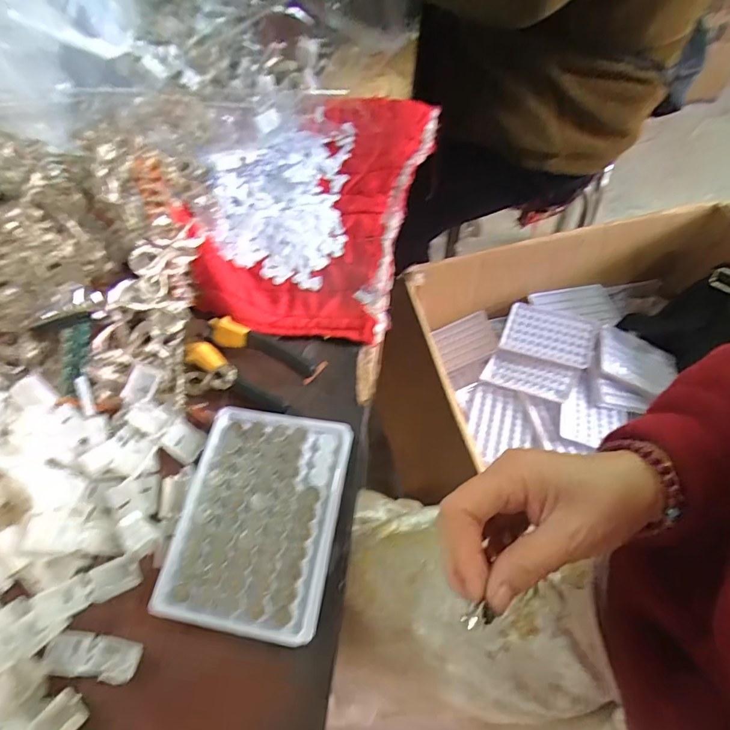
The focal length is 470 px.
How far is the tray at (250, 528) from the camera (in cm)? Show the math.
Endpoints: (278, 415), (228, 633)
Actual size: about 14.4 cm
Size in pixels = sqrt((278 - 228)^2 + (633 - 415)^2) = 224 px
Distance = focal length * actual size / size in pixels = 470 * 14.4 / 224 = 30.2 cm
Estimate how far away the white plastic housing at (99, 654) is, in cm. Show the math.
Endpoints: (44, 650), (139, 664)
Actual size: about 5.6 cm
Size in pixels = sqrt((139 - 44)^2 + (664 - 650)^2) = 96 px
Distance = focal length * actual size / size in pixels = 470 * 5.6 / 96 = 27.4 cm
